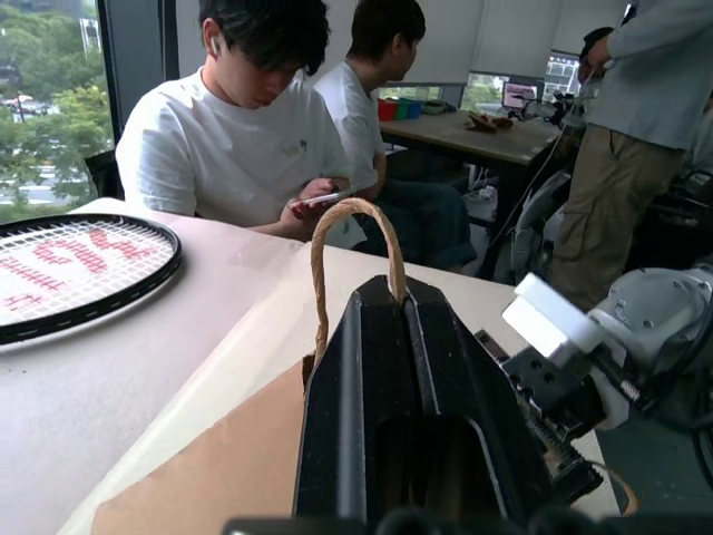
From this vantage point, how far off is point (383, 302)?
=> ~7.9 centimeters
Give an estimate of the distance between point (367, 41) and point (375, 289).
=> ~114.0 centimeters
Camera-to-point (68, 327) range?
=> ~40.9 centimeters
